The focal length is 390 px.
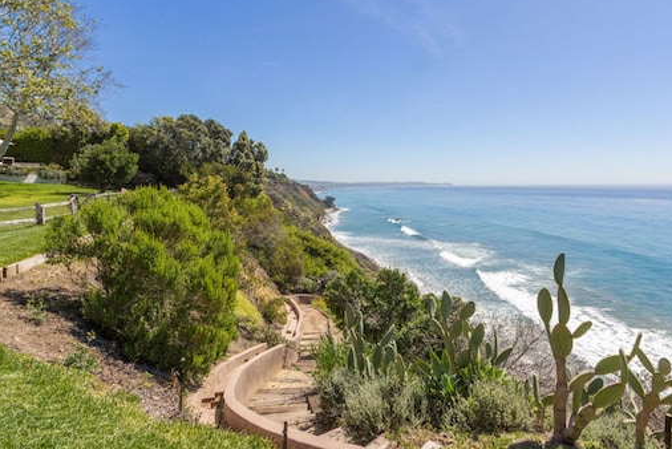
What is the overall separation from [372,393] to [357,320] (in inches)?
87.3

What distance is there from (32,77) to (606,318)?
105 feet

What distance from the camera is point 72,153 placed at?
33.7 metres

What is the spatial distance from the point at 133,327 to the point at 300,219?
43428mm

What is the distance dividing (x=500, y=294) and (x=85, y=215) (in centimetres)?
2726

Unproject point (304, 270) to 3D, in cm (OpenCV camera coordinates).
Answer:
(-200, 299, 2597)

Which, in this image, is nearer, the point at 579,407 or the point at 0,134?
the point at 579,407

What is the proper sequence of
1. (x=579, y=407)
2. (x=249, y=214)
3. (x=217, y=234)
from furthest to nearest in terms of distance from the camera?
1. (x=249, y=214)
2. (x=217, y=234)
3. (x=579, y=407)

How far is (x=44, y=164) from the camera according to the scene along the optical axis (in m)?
33.6

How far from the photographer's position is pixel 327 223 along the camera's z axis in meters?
78.0

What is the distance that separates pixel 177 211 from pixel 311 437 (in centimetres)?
511

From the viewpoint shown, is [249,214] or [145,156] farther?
[145,156]

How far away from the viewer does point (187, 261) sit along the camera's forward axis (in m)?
7.38

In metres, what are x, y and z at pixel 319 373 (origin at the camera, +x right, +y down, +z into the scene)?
(-0.28, 2.64, 7.04)

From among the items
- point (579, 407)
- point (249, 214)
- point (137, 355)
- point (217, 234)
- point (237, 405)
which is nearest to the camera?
point (579, 407)

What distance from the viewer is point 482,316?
23008 millimetres

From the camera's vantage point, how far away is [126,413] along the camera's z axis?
4.53 m

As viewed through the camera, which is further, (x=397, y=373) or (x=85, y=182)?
(x=85, y=182)

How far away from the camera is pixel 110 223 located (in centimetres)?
718

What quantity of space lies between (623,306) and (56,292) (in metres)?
30.2

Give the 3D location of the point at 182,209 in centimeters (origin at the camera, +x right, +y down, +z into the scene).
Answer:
(-308, -32, 810)

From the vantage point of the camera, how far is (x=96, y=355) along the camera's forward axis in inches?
246

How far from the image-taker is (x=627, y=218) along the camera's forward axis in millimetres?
74426
